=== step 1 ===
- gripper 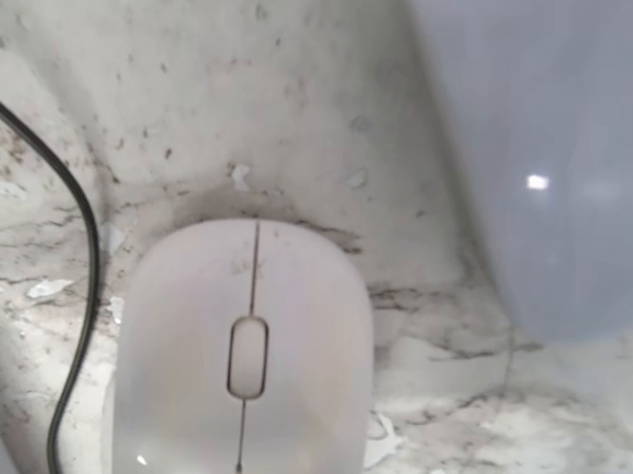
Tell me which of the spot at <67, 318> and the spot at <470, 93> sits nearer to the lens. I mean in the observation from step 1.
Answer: the spot at <470, 93>
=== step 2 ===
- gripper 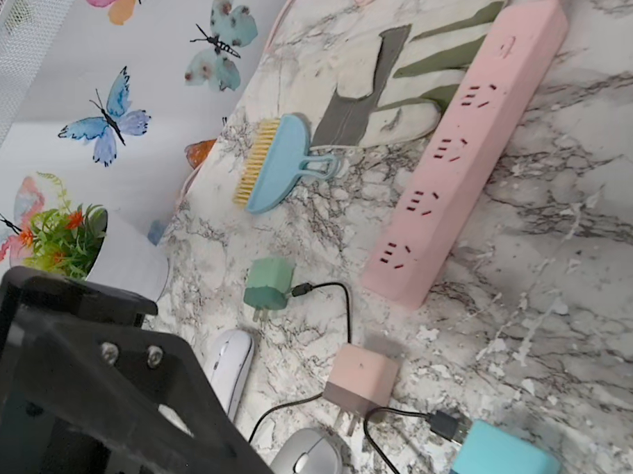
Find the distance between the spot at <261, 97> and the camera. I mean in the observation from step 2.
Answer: around 0.677 m
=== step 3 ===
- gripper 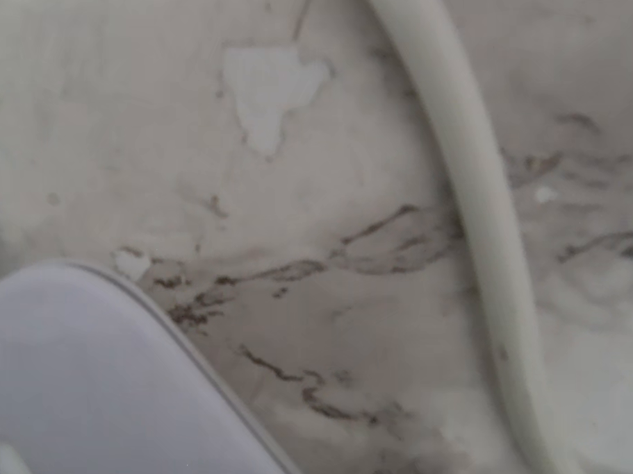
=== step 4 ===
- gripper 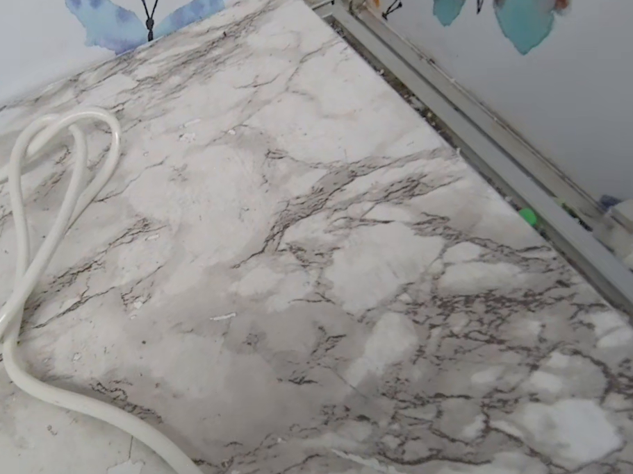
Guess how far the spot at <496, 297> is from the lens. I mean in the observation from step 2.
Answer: around 0.348 m
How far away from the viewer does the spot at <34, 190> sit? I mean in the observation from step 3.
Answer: around 0.067 m
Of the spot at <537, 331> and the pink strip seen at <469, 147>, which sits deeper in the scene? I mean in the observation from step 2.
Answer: the pink strip seen at <469, 147>
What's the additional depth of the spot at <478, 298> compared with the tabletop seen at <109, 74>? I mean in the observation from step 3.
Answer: around 0.025 m
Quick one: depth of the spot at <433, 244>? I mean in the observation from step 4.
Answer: around 0.250 m
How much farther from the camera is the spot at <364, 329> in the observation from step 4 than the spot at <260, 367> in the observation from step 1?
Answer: 0.127 m
